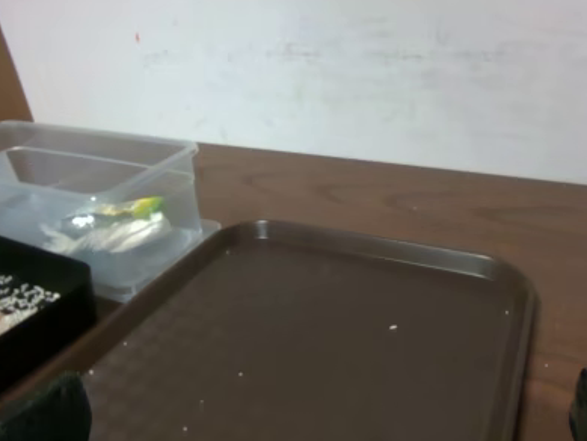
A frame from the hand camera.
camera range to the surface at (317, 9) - 61.0 centimetres
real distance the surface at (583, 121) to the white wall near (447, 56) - 16.4 centimetres
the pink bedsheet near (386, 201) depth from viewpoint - No pink bedsheet in view
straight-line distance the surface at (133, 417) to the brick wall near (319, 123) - No brick wall in view
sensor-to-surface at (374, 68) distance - 60.5 centimetres
